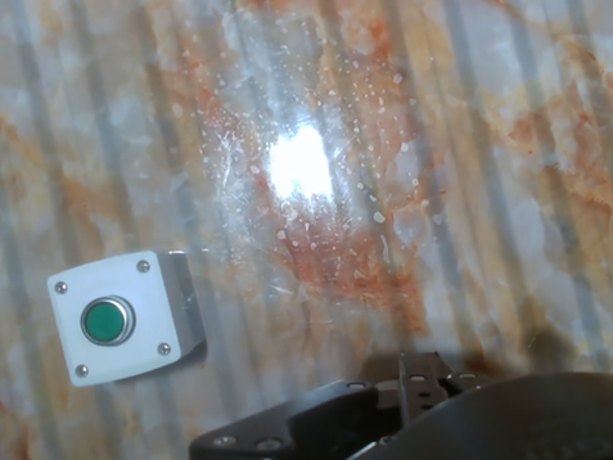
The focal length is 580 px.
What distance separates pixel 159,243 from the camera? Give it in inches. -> Approx. 17.3 inches.
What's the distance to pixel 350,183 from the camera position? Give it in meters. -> Approx. 0.435 meters.
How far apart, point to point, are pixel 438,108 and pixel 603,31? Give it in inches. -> Approx. 5.4 inches.
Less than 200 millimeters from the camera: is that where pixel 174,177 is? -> No.
